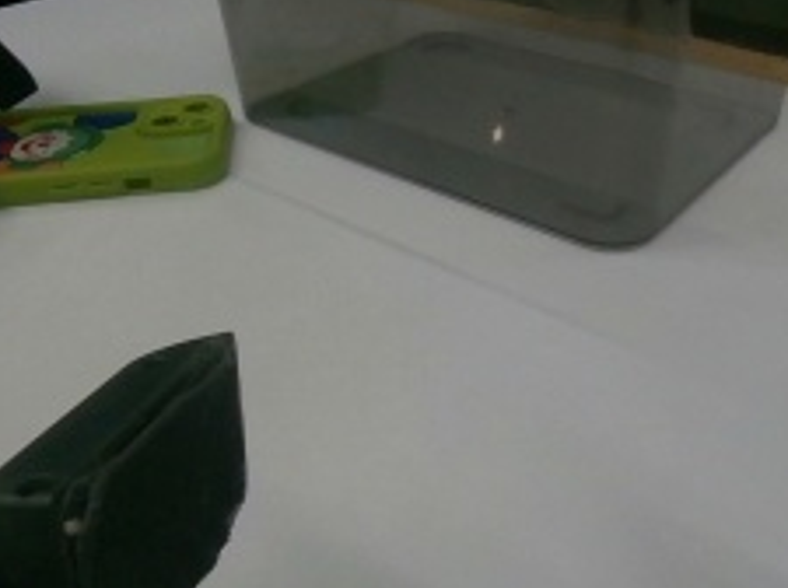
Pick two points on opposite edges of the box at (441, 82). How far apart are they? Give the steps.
Real size ≈ 24.0 cm
Endpoints: (239, 82), (772, 82)
Size in the image = 772 − 239 = 533 px
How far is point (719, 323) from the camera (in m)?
0.25
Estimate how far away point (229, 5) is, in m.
0.34
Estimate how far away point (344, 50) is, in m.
0.31
